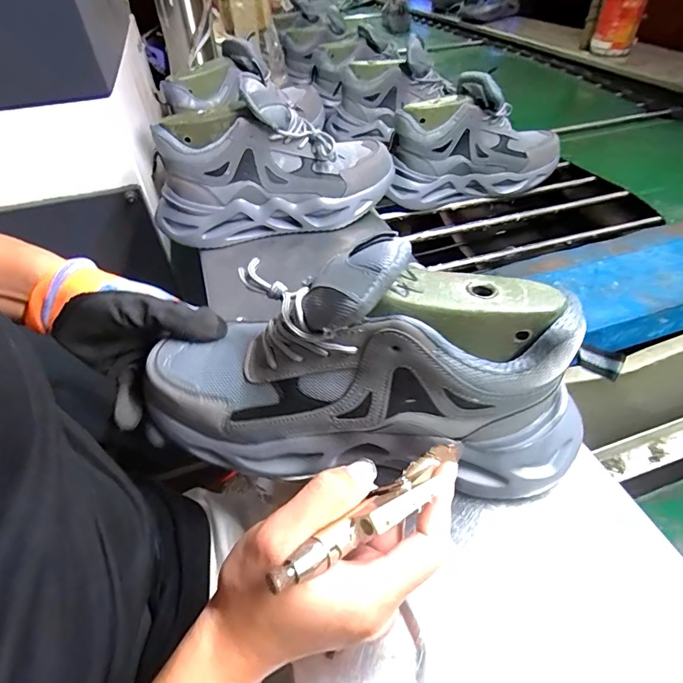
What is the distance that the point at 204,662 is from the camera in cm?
19.9

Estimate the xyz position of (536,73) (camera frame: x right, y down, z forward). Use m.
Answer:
(0.585, -0.806, 1.287)

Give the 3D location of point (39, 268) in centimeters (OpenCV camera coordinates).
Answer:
(-22.3, -5.4, 32.4)

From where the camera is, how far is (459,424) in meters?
0.261

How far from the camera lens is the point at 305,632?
19.0 cm

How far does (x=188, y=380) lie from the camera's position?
291 millimetres

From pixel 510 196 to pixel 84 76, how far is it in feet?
1.998

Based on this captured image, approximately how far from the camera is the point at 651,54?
100.1 cm

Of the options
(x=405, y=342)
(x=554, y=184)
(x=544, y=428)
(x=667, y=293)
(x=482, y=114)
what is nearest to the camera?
(x=405, y=342)

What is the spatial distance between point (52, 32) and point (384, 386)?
57.1 cm

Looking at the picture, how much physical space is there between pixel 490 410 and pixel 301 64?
3.654 feet

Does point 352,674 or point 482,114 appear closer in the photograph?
point 352,674

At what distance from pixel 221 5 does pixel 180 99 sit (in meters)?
0.495

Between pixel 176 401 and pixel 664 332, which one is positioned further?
pixel 664 332

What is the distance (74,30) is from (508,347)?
593 mm

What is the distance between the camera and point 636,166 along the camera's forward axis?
30.20 inches

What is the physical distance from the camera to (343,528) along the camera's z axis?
0.648 ft

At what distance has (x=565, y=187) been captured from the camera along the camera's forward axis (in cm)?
69.8

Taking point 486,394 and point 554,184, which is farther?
point 554,184

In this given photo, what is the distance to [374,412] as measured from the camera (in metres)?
0.265

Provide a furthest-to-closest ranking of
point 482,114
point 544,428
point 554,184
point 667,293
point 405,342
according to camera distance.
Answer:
point 554,184 > point 482,114 > point 667,293 > point 544,428 > point 405,342

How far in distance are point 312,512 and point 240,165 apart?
43.2cm

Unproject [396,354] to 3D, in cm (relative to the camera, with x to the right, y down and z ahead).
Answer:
(3.0, 0.7, 23.5)
